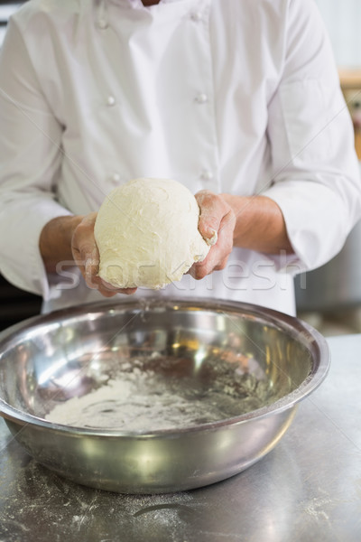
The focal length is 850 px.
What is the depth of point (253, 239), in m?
1.392
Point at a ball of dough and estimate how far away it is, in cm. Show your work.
Location: (148, 234)
Edges: (110, 283), (184, 186)
Apparent size = sqrt((184 - 110)^2 + (283 - 186)^2) = 122 px
Real size ≈ 17.0 cm
Depth = focal length * real size / apparent size = 850 * 17.0 / 122 = 118.4 cm
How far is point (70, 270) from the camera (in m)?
1.477
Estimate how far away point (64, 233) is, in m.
1.352
